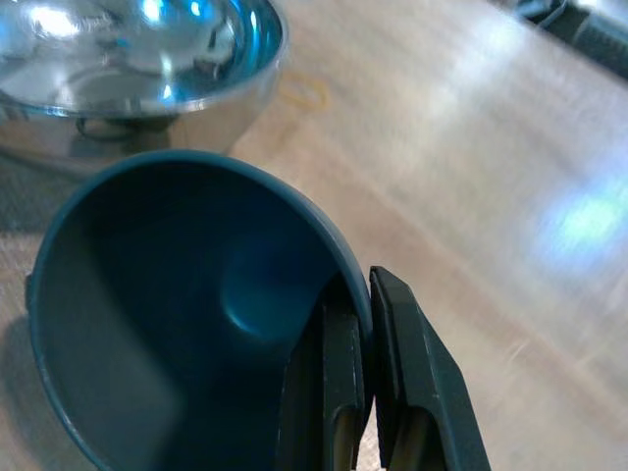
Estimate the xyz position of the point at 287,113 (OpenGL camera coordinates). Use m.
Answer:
(-0.015, 0.073, -0.253)

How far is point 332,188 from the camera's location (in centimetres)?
22.8

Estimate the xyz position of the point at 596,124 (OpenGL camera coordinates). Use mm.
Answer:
(255, 93, -358)

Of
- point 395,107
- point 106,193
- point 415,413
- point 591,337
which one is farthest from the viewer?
point 395,107

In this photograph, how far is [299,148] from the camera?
0.238 m

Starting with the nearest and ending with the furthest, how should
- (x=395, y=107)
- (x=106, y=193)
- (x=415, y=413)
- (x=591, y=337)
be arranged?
(x=415, y=413) → (x=106, y=193) → (x=591, y=337) → (x=395, y=107)

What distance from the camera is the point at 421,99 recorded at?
11.95 inches

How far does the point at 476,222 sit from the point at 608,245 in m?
0.094

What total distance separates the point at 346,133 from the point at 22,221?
0.590ft

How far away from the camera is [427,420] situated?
6.3 cm

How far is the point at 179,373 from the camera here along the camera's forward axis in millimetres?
130

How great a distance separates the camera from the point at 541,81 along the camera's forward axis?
38.3 cm

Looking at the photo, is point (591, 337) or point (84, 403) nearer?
point (84, 403)

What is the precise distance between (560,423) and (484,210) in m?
0.124

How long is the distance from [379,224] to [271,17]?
126 millimetres

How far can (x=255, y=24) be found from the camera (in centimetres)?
22.0

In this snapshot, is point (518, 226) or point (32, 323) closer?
point (32, 323)

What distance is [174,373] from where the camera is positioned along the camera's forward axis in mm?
129

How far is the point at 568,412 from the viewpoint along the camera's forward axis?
0.181m

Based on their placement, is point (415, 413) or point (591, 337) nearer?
point (415, 413)

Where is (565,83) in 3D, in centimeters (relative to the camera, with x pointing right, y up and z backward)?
(25.0, 14.2, -39.3)

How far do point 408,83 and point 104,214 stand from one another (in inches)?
10.54

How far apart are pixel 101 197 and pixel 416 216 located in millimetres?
177
